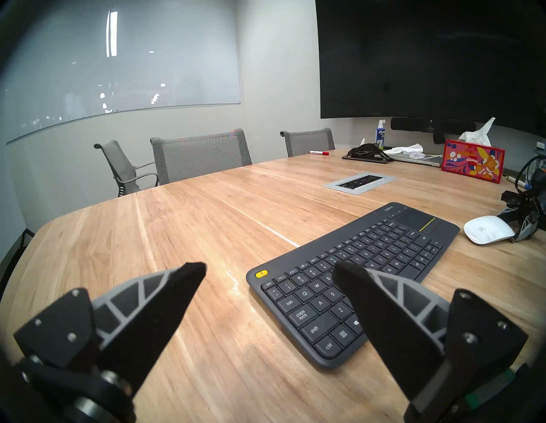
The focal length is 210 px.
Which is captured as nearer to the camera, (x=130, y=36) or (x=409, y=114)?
(x=409, y=114)

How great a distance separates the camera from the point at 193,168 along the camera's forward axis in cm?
93.4

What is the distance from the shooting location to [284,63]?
1.867 m

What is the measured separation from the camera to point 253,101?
2.445 m

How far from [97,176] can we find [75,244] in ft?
7.275

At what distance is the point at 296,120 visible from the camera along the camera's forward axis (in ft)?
6.505

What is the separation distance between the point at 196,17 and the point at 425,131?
2.709 m

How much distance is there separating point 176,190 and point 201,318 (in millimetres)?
556

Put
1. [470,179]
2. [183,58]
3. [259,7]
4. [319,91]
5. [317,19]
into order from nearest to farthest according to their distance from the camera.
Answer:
[470,179] → [317,19] → [319,91] → [259,7] → [183,58]

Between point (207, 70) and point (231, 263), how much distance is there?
2.760 meters

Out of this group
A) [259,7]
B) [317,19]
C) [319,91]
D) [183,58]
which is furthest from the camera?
[183,58]

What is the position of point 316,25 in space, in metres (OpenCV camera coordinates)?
(0.356, -1.512, 1.460)

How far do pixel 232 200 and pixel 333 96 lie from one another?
1319 mm

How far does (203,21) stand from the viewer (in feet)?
6.781

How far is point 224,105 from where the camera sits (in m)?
2.540

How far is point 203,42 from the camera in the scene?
7.065ft

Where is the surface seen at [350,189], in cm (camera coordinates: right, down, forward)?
(21.8, -5.8, 56.9)

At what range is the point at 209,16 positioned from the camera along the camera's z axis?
208.2 centimetres

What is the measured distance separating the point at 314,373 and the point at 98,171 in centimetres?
267.4

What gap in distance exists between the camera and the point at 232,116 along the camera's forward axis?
264.3 cm

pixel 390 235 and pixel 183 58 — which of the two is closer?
pixel 390 235

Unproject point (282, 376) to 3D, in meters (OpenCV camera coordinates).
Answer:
(0.008, 0.133, 0.151)
